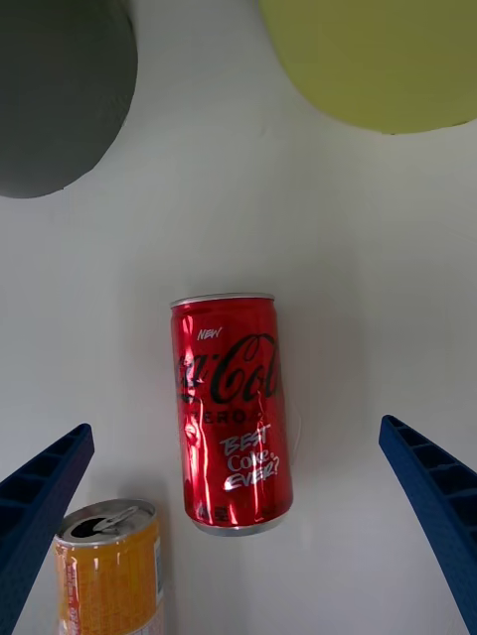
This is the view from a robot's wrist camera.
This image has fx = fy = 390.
The breadth of the red can is about 50 mm.
Measured end to end, the red can is approximately 103 mm.
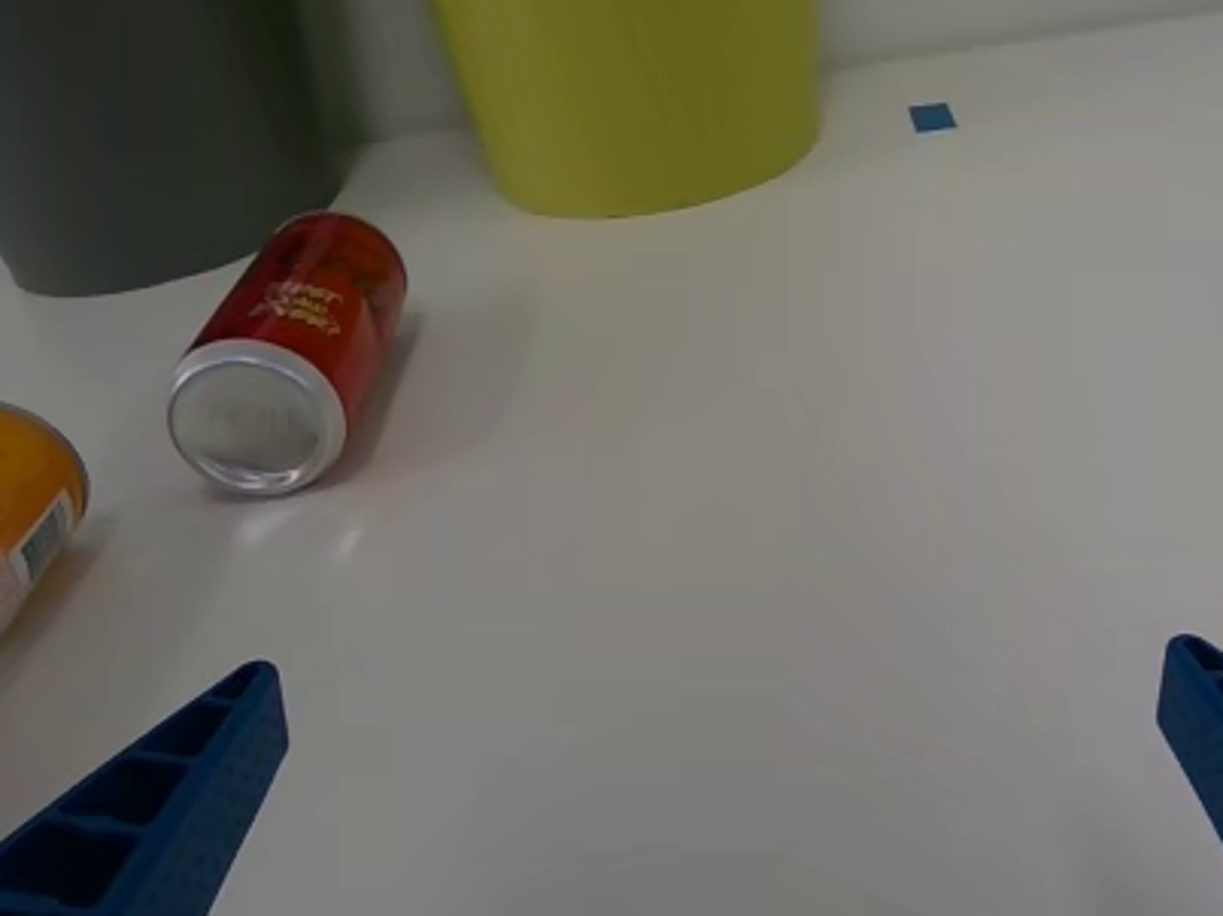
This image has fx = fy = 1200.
The breadth of the short red can is about 52 mm.
